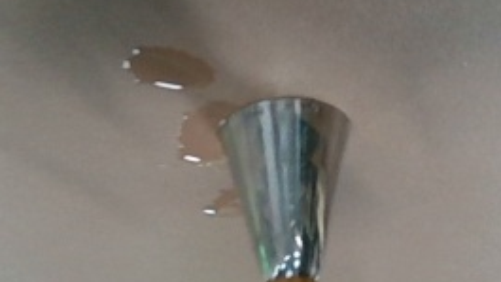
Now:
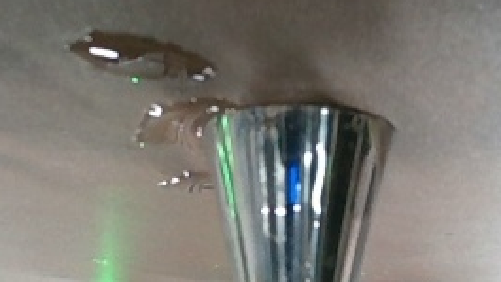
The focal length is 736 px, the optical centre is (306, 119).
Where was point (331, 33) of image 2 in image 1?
[272, 27]
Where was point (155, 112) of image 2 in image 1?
[187, 124]
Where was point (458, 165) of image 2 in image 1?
[415, 158]
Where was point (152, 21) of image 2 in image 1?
[168, 32]
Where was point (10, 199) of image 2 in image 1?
[98, 253]
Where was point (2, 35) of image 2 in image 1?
[86, 56]
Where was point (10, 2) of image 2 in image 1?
[90, 28]
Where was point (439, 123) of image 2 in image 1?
[376, 108]
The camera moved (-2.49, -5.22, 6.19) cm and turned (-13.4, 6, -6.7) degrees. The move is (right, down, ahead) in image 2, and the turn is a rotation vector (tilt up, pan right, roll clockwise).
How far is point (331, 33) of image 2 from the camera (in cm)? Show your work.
Same point in image 1: (272, 27)
Lens distortion: small
With the camera's turn undone = (272, 27) rotated by (13.4, -6, 6.7) degrees = (212, -167)
Parallax in y = -167 − 33 = -200 px
Pixels from centre = -167 − 119 = -286 px
Depth = (focal length × move down − pixels from centre × move ahead) ÷ parallax = (736 × (-5.22) − (-286) × 6.19) ÷ (-200) = (-3841.92 − (-1770.34)) ÷ (-200) = -2071.58 ÷ (-200) = 10.4 cm
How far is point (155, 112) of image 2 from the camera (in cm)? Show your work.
Same point in image 1: (187, 124)
Lens distortion: small
With the camera's turn undone = (187, 124) rotated by (13.4, -6, 6.7) degrees = (112, -72)
Parallax in y = -72 − 112 = -184 px
Pixels from centre = -72 − 119 = -191 px
Depth = (focal length × move down − pixels from centre × move ahead) ÷ parallax = (736 × (-5.22) − (-191) × 6.19) ÷ (-184) = (-3841.92 − (-1182.29)) ÷ (-184) = -2659.63 ÷ (-184) = 14.5 cm
